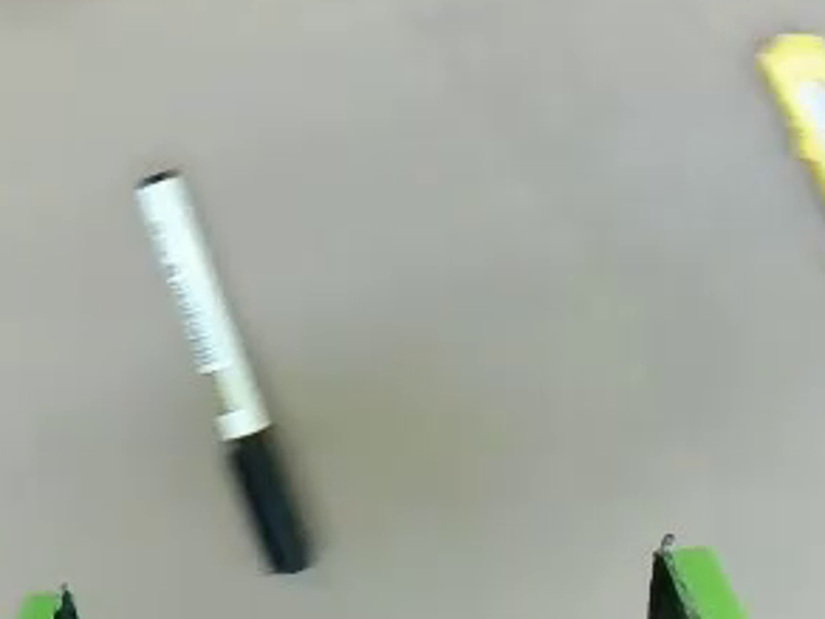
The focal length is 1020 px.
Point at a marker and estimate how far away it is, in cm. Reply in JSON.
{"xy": [173, 230], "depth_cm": 32.2}
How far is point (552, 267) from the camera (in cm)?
31.7
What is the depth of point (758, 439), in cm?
31.8
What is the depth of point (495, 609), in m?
0.336
